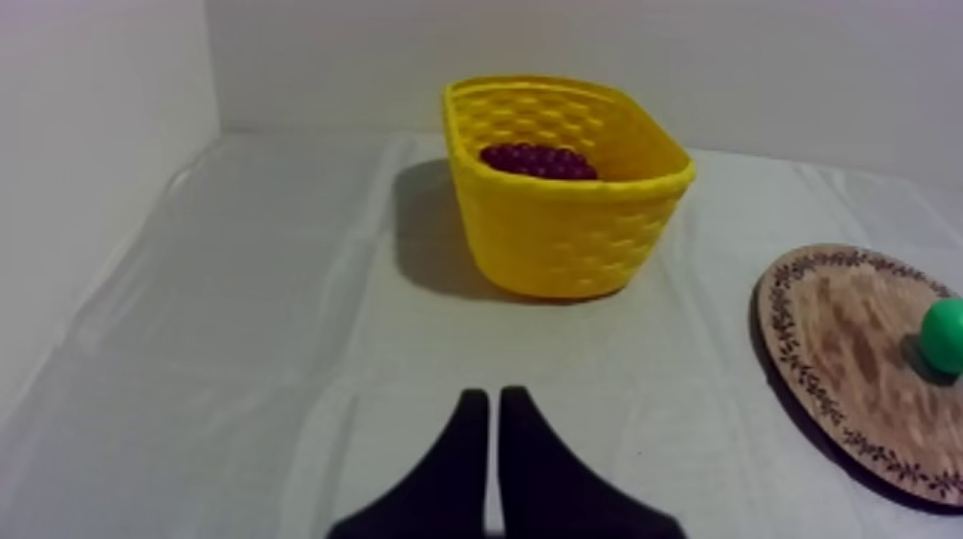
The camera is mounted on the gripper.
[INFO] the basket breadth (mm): 165
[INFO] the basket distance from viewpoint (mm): 376
